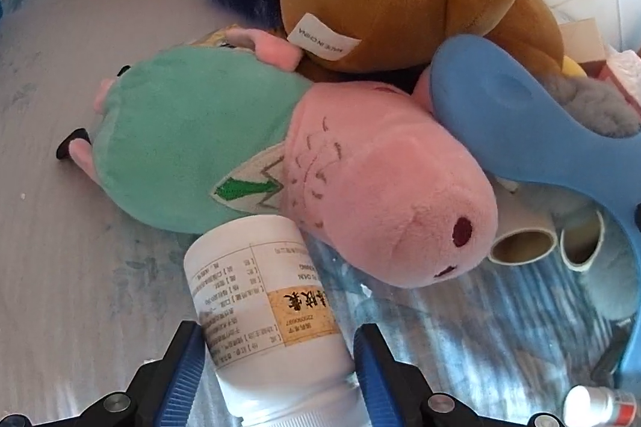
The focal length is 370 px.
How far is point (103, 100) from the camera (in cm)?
16.2
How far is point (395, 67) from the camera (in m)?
0.149
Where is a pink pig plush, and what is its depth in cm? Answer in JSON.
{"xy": [205, 137], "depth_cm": 13.7}
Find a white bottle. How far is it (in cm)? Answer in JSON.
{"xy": [282, 359], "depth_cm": 10.2}
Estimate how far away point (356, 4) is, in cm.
12.2
